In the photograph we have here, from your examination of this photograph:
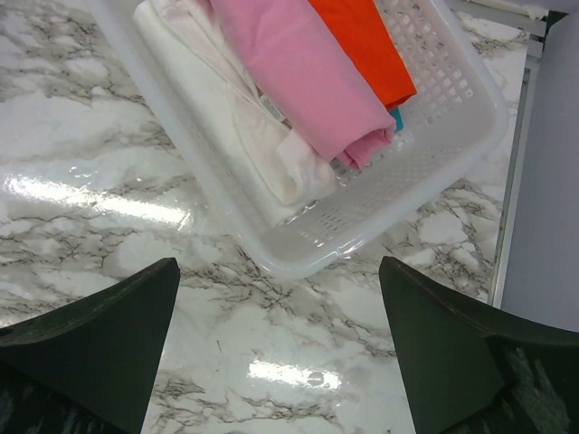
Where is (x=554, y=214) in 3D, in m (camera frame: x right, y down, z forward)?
(0.299, -0.005, 0.401)

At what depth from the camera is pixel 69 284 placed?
0.36 meters

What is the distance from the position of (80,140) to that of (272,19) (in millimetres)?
237

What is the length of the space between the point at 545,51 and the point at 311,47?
367 mm

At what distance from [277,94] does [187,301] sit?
0.23m

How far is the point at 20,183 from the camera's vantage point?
36.3cm

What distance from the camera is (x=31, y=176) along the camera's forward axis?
0.36 metres

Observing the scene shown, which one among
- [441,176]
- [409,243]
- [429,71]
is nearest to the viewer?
[441,176]

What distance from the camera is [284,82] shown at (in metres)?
0.30

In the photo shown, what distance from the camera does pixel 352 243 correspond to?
0.948ft

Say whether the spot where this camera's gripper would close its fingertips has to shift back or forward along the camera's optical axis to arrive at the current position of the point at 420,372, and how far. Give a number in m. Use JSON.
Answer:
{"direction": "back", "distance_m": 0.044}

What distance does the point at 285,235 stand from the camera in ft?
1.20

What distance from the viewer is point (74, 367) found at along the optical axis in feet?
0.26

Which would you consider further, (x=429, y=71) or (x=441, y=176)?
(x=429, y=71)

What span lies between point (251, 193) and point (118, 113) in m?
0.18

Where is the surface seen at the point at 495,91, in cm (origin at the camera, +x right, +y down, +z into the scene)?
(18.2, -11.4, 31.4)

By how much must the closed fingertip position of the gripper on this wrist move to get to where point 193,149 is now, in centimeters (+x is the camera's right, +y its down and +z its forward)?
(-6.8, -7.2, 11.8)

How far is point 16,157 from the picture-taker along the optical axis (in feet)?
1.20

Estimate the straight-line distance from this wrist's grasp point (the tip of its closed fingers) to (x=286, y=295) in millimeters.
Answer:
245

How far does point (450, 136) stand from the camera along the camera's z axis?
1.143 ft

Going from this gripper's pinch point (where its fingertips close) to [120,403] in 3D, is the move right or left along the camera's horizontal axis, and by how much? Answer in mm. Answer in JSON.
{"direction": "left", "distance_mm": 42}

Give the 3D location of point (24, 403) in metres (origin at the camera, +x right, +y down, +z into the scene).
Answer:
(-0.050, 0.034, 0.066)

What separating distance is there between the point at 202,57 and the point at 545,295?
0.44 m

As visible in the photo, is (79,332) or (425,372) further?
(425,372)

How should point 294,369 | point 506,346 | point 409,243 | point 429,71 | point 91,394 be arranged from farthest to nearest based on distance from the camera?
point 409,243, point 294,369, point 429,71, point 91,394, point 506,346

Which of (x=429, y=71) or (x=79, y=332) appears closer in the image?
(x=79, y=332)

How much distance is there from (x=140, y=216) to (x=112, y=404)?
30.6 cm
